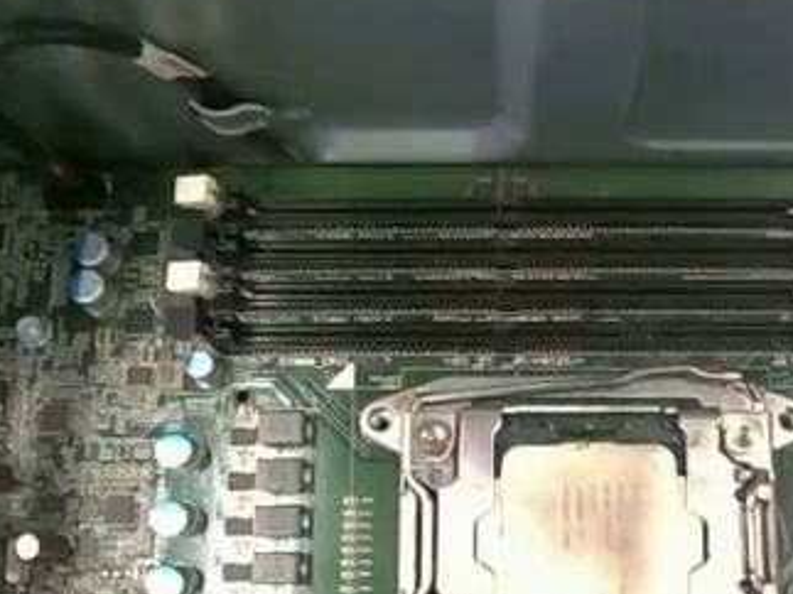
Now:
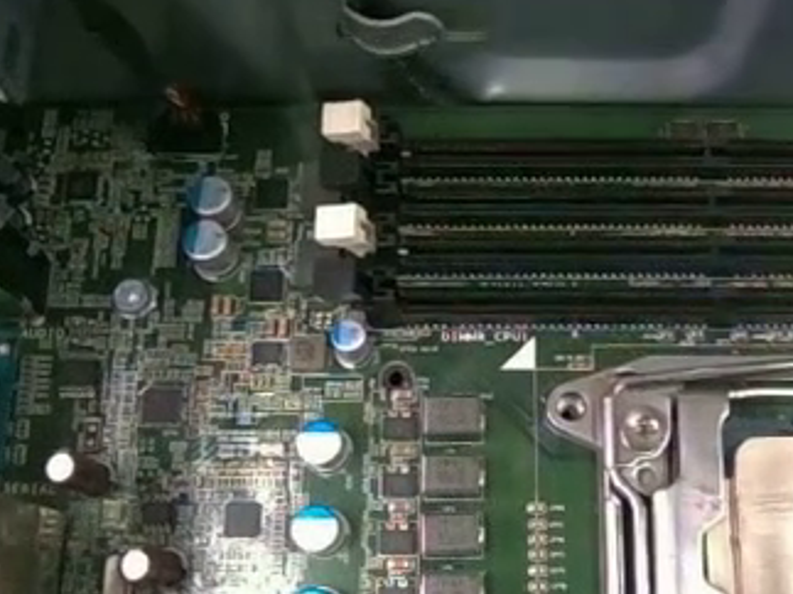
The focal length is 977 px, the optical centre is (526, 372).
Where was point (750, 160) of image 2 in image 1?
[536, 214]
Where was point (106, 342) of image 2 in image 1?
[12, 366]
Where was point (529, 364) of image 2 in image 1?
[348, 384]
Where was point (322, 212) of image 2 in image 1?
[173, 268]
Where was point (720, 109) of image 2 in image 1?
[517, 168]
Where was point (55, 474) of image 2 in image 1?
out of view
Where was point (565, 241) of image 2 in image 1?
[381, 284]
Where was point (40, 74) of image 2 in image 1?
out of view
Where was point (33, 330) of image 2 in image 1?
out of view
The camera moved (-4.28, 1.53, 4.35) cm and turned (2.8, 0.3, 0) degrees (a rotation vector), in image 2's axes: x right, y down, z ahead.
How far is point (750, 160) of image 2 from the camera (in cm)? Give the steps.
In image 1: (536, 214)
Lens distortion: small
Without the rotation = (536, 214) rotated by (-2.8, -0.3, 0) degrees = (531, 263)
Disparity in x = 531 - 750 = -219 px
Pixels from centre = 531 - 526 = 5 px
Depth = (focal length · move right - pixels from centre · move ahead) / disparity = (977 · (-4.28) - 5 · 4.35) / (-219) = (-4181.56 - 21.75) / (-219) = -4203.31 / (-219) = 19.2 cm
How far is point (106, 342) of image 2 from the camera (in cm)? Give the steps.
In image 1: (12, 366)
Lens distortion: small
Without the rotation = (12, 366) rotated by (-2.8, -0.3, 0) degrees = (5, 414)
Disparity in x = 5 - 106 = -101 px
Pixels from centre = 5 - 526 = -521 px
Depth = (focal length · move right - pixels from centre · move ahead) / disparity = (977 · (-4.28) - (-521) · 4.35) / (-101) = (-4181.56 - (-2266.35)) / (-101) = -1915.21 / (-101) = 19.0 cm
